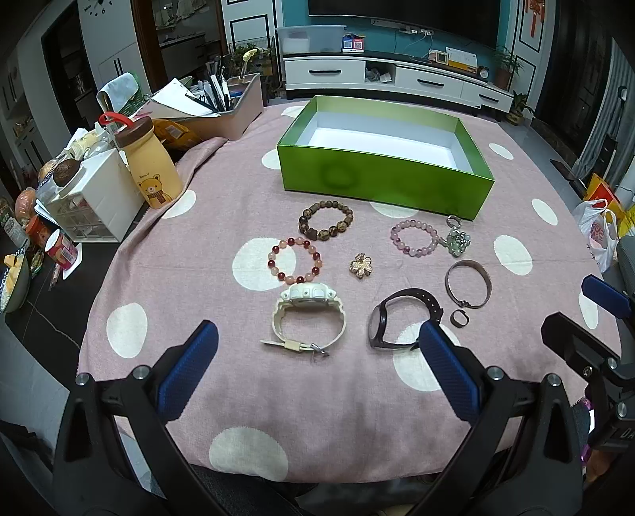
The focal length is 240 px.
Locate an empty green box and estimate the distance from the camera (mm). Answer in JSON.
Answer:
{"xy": [381, 180], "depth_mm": 280}

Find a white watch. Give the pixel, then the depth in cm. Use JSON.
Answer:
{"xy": [308, 318], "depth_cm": 22.4}

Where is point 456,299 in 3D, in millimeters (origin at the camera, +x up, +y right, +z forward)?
(-51, 147, 224)

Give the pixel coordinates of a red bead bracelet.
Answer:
(295, 260)

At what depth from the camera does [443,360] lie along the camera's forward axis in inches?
3.23

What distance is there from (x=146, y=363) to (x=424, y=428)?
10.89 inches

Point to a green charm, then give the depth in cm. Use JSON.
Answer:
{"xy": [457, 238], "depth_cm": 26.6}

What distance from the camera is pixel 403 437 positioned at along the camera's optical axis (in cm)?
15.2

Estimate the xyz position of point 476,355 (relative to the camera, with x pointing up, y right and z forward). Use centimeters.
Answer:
(-10.3, 15.9, 18.9)

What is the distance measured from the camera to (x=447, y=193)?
0.27m

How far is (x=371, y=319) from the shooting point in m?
0.22

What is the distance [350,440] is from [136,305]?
0.27 m

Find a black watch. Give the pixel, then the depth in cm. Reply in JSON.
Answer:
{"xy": [400, 318], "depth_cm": 21.9}

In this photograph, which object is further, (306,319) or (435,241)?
(435,241)

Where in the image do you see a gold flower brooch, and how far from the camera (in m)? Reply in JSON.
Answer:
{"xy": [361, 266], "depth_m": 0.243}

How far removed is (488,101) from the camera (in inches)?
56.51

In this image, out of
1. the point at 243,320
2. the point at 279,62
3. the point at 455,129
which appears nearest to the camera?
the point at 243,320

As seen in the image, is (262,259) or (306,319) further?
(262,259)

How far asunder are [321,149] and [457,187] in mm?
171

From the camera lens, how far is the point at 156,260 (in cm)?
26.7

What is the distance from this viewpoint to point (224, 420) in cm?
16.5

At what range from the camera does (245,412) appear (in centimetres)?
17.1

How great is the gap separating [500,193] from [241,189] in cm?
43.0
